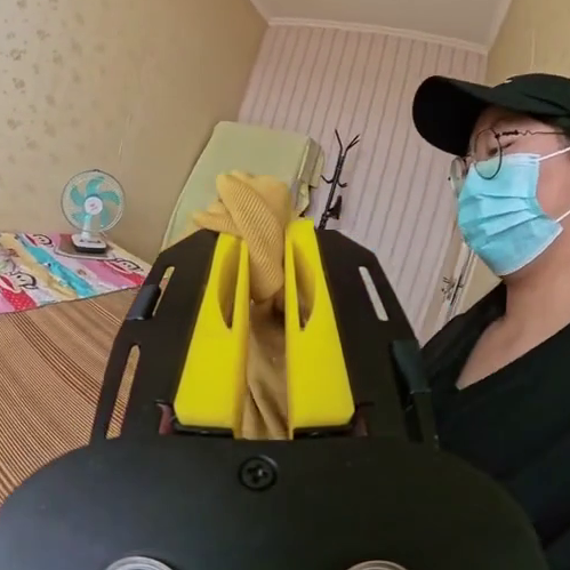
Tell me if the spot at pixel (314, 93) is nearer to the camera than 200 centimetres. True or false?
false
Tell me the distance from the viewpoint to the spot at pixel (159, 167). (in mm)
Estimated at 2550 millimetres.
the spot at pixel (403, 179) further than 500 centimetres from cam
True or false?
false
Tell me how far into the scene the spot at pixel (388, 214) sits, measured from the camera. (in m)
The camera is 2.910 metres from the spot at pixel (388, 214).
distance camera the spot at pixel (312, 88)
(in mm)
2946 millimetres or so.
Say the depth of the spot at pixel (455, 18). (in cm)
It's 209.1 centimetres away.
